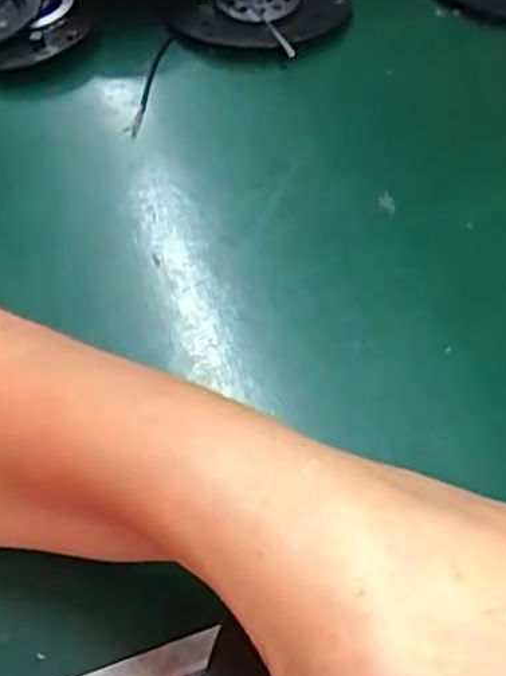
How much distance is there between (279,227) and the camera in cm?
31.1

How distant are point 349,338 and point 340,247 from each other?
0.130ft

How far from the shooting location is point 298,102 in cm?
34.9

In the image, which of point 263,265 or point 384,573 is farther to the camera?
point 263,265

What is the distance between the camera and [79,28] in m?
0.361

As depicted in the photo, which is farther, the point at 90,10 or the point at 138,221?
the point at 90,10

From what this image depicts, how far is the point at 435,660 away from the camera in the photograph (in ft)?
0.422

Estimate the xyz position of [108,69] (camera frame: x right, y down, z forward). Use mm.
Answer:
(-64, -119, 360)

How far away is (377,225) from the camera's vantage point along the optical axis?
0.313m

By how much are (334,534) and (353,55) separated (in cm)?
28.3

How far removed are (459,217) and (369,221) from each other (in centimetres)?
3.7

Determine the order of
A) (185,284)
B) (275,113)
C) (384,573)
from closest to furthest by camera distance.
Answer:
1. (384,573)
2. (185,284)
3. (275,113)

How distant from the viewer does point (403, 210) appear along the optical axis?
1.040 feet

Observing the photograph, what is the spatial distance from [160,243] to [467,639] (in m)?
0.209

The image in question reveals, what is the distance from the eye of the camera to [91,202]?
319 mm

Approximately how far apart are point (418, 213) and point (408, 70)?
0.086m

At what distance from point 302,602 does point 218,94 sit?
0.268 metres

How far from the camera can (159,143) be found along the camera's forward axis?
1.115 ft

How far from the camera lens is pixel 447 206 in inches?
12.51

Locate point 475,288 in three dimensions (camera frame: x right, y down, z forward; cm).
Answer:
(8.5, -1.9, 29.6)

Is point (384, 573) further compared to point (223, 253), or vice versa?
point (223, 253)

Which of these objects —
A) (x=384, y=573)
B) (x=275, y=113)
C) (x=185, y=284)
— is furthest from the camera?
(x=275, y=113)

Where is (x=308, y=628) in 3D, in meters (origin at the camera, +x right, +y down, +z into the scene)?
(0.010, 0.051, 0.135)
